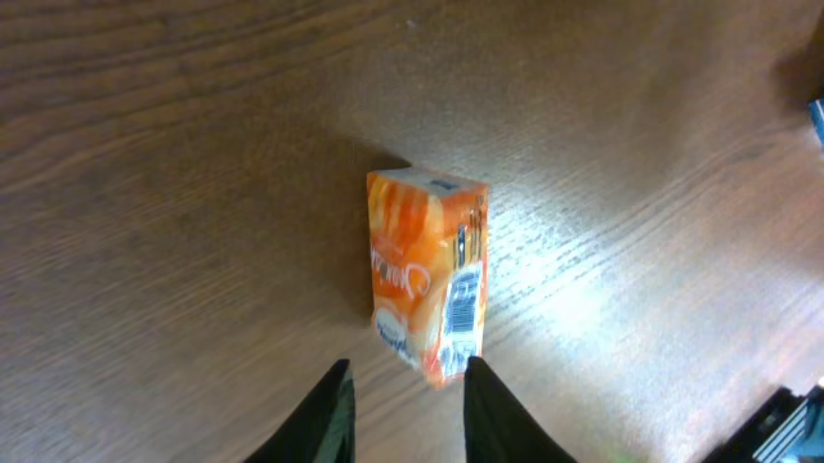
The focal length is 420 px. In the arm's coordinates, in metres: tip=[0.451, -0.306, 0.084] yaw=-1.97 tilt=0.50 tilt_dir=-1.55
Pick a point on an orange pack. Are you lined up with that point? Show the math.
Orange pack: pixel (428, 205)
Spot straight below the gripper: (313, 261)
Gap right in the picture ≈ 0.027 m
Gap up in the picture ≈ 0.031 m
Picture right, in the arm's axes = (cos(yaw), sin(yaw)) = (cos(-1.97), sin(-1.97)) = (-0.389, -0.921)
Picture up, in the arm's axes = (-sin(yaw), cos(yaw)) = (0.921, -0.389)
Move = gap right × picture right + gap up × picture up = 0.027 × (-0.389, -0.921) + 0.031 × (0.921, -0.389) = (0.018, -0.037) m
Goal = tip + move = (0.451, -0.306) + (0.018, -0.037) = (0.469, -0.343) m
Length of the move = √(0.018² + (-0.037)²) = 0.041 m
Lined up (within 0.02 m)? 0.041 ≥ 0.02, so no
